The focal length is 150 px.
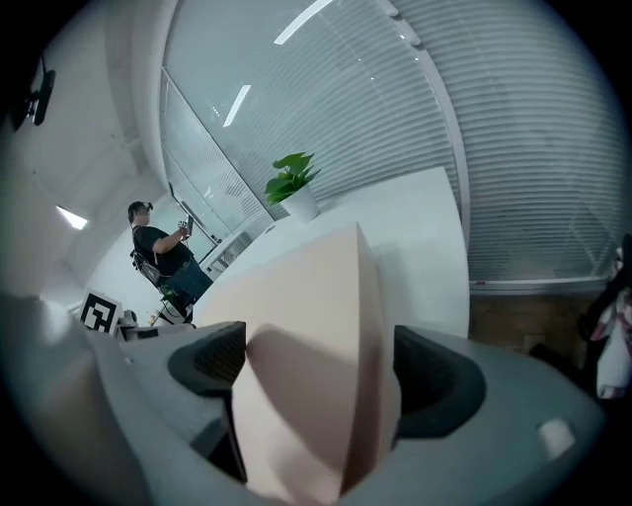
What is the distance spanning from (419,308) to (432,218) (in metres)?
0.141

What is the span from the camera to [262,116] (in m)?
0.518

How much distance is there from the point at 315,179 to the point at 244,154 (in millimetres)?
491

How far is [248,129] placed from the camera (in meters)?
0.602

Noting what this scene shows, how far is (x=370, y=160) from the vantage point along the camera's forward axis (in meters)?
0.483

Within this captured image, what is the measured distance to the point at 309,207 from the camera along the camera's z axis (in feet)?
1.419

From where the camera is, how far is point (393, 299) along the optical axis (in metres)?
0.136

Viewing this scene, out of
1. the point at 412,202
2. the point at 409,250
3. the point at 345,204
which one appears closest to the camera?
the point at 409,250

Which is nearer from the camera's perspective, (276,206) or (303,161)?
(303,161)

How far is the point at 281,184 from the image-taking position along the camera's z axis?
37.2cm

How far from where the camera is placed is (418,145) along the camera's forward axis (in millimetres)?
364

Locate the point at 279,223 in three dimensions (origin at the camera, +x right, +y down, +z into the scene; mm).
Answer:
(-178, -127, 687)

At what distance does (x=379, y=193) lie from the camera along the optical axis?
13.25 inches

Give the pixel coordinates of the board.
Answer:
[317, 306]

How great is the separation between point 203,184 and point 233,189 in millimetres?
601

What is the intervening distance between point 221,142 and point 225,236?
1731 mm

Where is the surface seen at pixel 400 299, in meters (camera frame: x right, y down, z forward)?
(0.082, 0.049, 0.132)

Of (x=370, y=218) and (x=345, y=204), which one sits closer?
(x=370, y=218)
